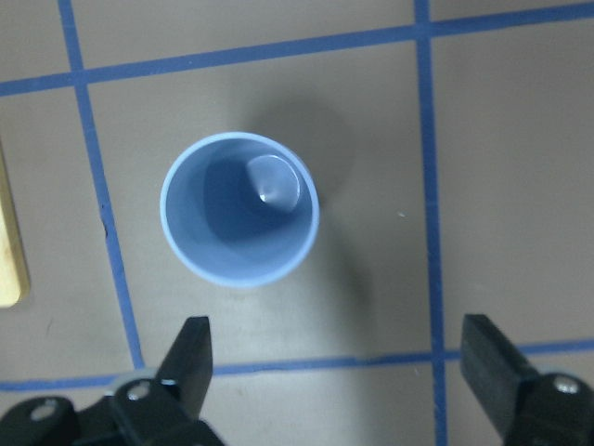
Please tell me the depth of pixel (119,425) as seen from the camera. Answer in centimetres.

9.4 cm

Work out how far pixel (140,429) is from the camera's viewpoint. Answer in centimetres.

8.7 cm

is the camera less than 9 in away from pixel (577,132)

no

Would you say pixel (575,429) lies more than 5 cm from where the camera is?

yes

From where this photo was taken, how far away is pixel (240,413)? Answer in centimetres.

33.2 cm

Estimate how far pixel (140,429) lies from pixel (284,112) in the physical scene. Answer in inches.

9.5 in

